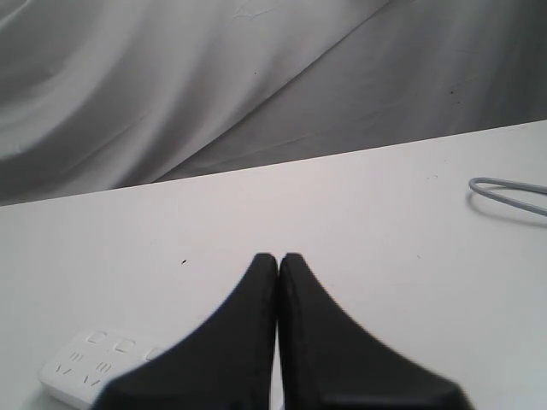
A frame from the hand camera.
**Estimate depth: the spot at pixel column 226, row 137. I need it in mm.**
Approximately 1288 millimeters.

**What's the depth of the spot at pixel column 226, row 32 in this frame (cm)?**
I'd estimate 113.1 centimeters.

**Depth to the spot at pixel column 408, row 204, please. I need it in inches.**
It's roughly 20.3 inches from the lens.

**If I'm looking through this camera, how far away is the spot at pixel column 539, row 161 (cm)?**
About 51.6 centimeters from the camera.

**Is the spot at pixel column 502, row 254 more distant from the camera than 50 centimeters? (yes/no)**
no

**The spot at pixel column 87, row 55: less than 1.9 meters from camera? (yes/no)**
yes

